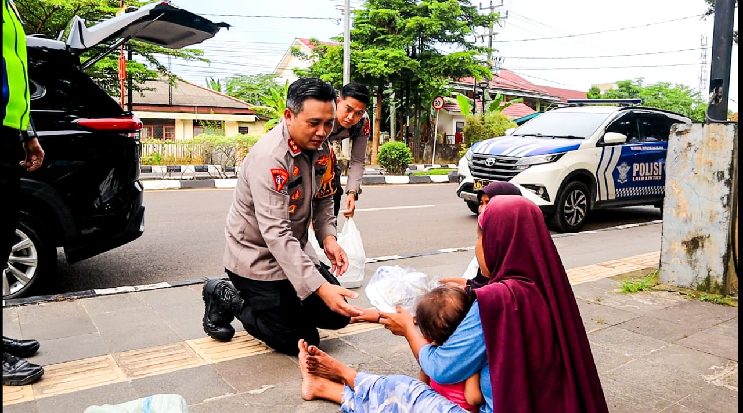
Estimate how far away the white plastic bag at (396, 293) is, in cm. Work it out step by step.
Endpoints: (366, 286), (437, 286)
True size ≈ 34.0 cm
Size in the image = 437 − 366 = 71 px
Focal length ≈ 610 px
Depth = focal length × true size ÷ size in the image = 610 × 34.0 ÷ 71 = 292.1 cm
